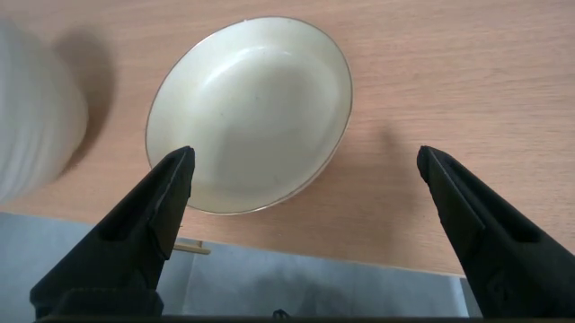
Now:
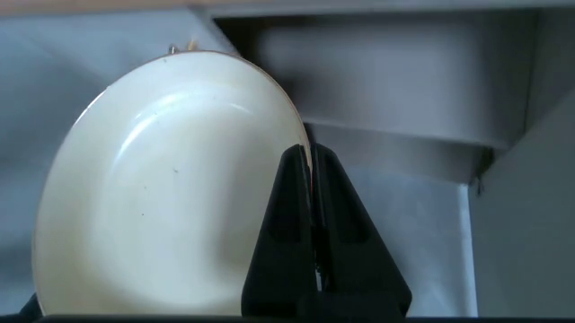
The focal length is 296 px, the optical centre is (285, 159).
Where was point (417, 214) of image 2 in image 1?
[413, 296]
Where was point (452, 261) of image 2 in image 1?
out of view
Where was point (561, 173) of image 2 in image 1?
out of view
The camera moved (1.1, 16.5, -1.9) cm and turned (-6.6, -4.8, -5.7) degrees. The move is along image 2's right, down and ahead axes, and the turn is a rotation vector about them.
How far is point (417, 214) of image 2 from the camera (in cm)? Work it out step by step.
Match in image 1: (413, 296)
Lens distortion: small
With the camera's turn undone = (413, 296) rotated by (6.6, 4.8, 5.7) degrees = (424, 274)
Parallax in y = 274 - 214 = 60 px
Pixels from centre = 274 - 159 = 115 px
Depth = (focal length * move down - pixels from centre * move ahead) / parallax = (296 * 16.5 - 115 * (-1.9)) / 60 = (4884 - (-218.5)) / 60 = 5102.5 / 60 = 85.0 cm
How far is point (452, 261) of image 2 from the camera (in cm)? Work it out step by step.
Match in image 1: out of view, so can't triangulate
Depth by eye ~ 77.8 cm
